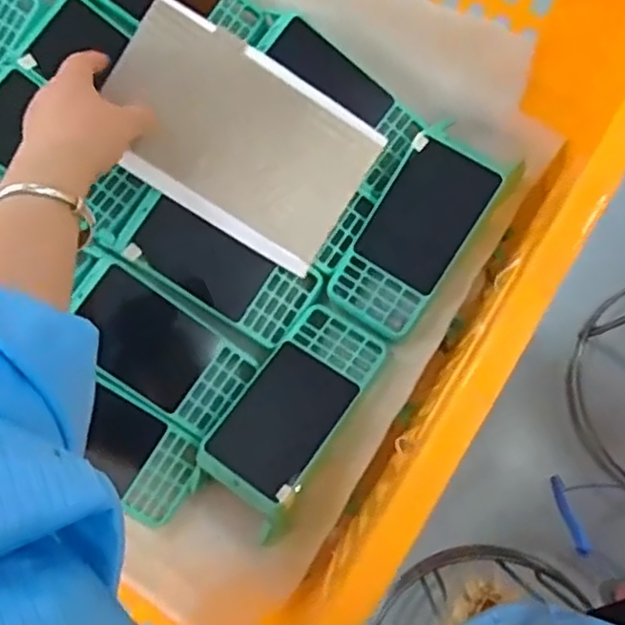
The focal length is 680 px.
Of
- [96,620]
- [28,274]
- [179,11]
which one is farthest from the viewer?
[179,11]

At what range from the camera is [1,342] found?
0.274m

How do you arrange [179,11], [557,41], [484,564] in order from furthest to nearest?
1. [484,564]
2. [179,11]
3. [557,41]

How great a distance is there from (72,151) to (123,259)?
0.105 m

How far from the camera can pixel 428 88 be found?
0.552 m

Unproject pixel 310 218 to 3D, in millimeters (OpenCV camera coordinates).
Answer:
(-2, -73, 528)

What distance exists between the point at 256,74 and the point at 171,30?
70 mm

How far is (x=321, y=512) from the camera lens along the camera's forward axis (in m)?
0.516

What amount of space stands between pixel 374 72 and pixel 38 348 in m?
0.386

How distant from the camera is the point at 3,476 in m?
0.227

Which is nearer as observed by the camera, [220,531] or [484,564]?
[220,531]

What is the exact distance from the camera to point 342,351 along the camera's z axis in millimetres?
506

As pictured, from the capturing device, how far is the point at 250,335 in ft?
1.706

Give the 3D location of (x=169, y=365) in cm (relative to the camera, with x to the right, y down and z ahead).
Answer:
(-19.4, 7.2, 91.9)

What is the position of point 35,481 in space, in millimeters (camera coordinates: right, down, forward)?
(-95, 58, 234)

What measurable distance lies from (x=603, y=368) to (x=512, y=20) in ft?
2.494

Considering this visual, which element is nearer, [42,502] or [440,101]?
[42,502]

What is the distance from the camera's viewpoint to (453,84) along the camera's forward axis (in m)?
0.541

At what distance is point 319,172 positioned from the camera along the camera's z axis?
1.715 ft

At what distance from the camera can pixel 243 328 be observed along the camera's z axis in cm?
51.9

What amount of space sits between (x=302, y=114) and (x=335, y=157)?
41mm

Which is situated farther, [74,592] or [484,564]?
[484,564]
